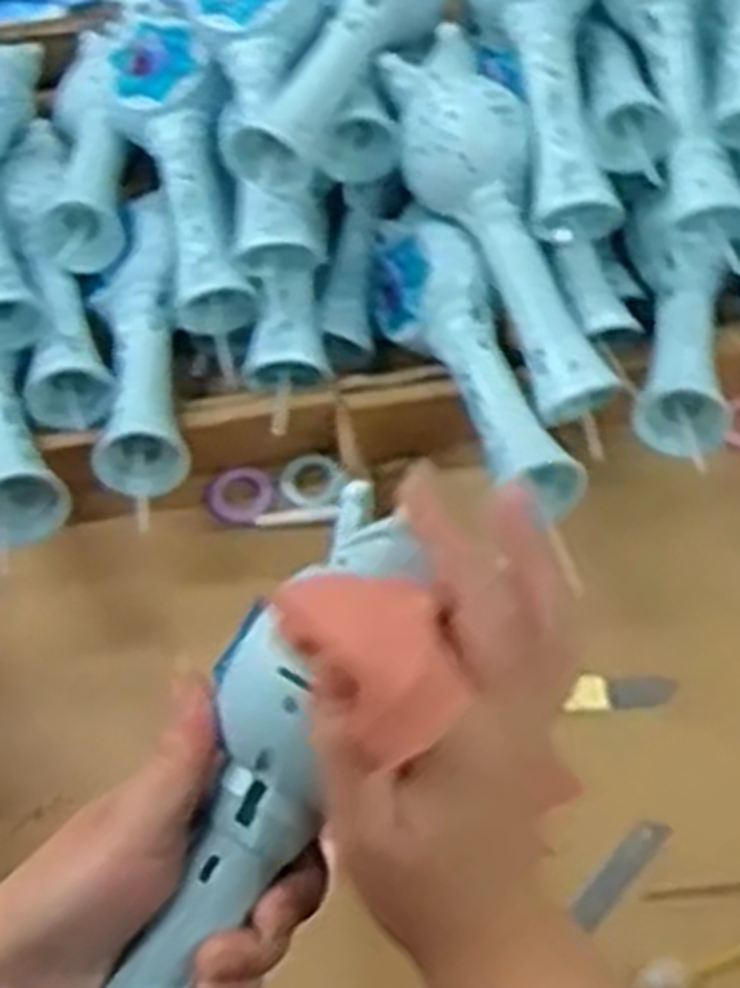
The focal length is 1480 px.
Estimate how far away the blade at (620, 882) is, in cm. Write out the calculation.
Edge pixels: (659, 821), (578, 925)
Physical span: about 6.7 cm
Apparent span = sqrt((659 - 578)^2 + (925 - 821)^2) = 132 px
Depth = focal length * physical span / apparent span = 1480 * 6.7 / 132 = 75.1 cm
